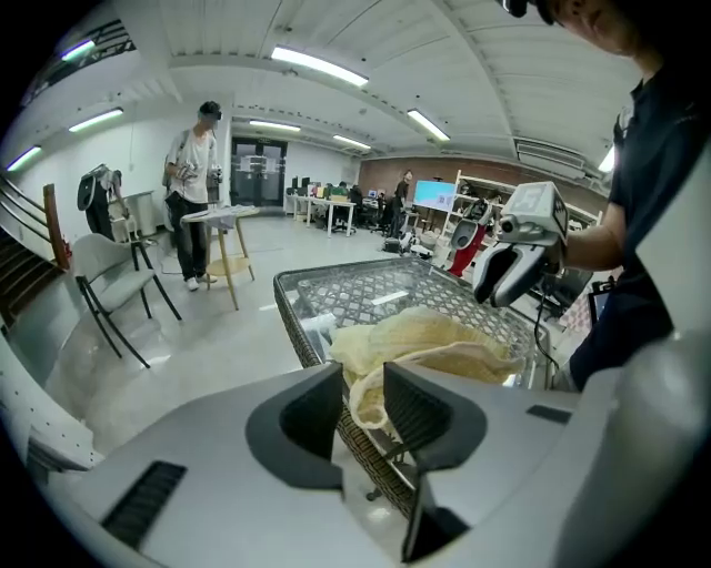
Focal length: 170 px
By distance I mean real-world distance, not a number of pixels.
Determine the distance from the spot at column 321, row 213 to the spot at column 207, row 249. about 12.2 ft
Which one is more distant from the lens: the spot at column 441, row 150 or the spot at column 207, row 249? the spot at column 441, row 150
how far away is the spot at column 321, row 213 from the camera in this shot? about 14.5 ft
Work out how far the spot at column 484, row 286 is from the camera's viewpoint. about 0.6 ft
